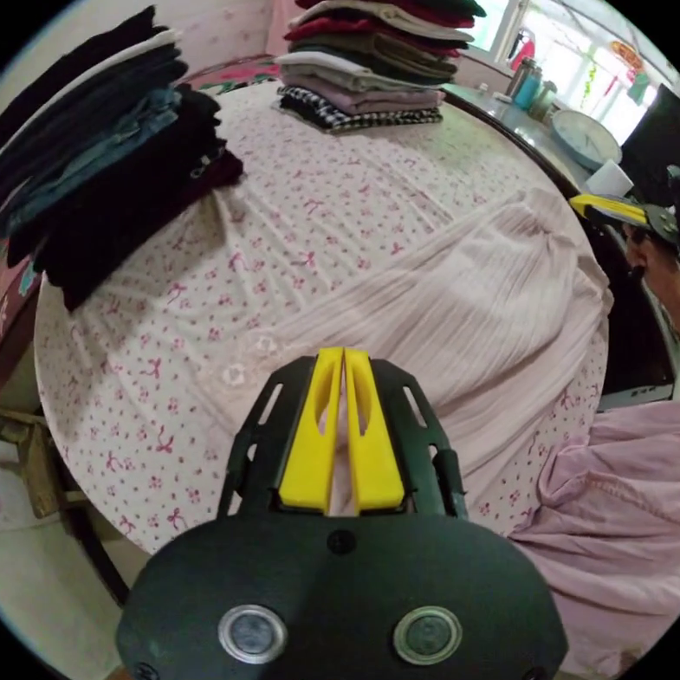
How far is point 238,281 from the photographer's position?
283 millimetres

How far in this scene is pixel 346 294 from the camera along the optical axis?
0.275 meters

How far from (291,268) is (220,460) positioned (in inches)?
9.21

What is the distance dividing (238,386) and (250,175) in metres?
0.359

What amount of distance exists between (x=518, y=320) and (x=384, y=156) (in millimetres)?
379

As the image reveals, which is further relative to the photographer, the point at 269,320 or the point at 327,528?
the point at 269,320

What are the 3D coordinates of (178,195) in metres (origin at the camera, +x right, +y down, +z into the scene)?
(-0.252, -0.229, 0.295)

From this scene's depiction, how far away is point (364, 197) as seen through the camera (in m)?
0.342

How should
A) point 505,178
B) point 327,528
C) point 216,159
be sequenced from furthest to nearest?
1. point 505,178
2. point 216,159
3. point 327,528

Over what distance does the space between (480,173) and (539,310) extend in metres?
0.352

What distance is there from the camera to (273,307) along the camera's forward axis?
0.896 ft

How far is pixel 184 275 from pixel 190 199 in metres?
0.148

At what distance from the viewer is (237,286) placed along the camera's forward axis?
0.281m

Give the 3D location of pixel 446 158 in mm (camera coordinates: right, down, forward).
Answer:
(224, -391, 408)

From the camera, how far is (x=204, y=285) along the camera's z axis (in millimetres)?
280

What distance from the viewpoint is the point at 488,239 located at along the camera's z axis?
1.015 ft

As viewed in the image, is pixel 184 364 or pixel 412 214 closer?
pixel 184 364

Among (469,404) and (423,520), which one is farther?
(469,404)

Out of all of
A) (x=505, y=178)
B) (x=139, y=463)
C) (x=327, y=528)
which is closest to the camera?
(x=327, y=528)

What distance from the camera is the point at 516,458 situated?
0.227 metres

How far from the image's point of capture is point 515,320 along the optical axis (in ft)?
0.818

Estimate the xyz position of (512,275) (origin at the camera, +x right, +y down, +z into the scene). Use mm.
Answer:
(236, -92, 280)

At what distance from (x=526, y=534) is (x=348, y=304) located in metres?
0.371
